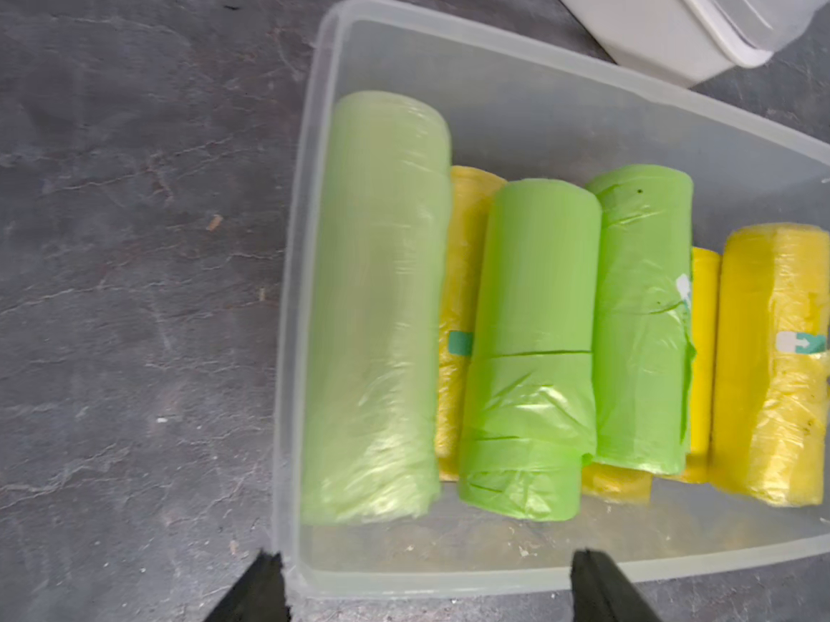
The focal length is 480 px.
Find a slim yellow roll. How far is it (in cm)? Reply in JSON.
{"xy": [475, 185], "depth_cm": 22.8}
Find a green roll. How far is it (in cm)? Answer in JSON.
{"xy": [528, 438], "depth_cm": 17.9}
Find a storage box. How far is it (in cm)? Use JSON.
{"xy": [547, 113], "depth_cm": 22.9}
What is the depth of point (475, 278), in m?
0.220
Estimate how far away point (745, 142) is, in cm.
24.4
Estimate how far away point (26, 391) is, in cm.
20.4
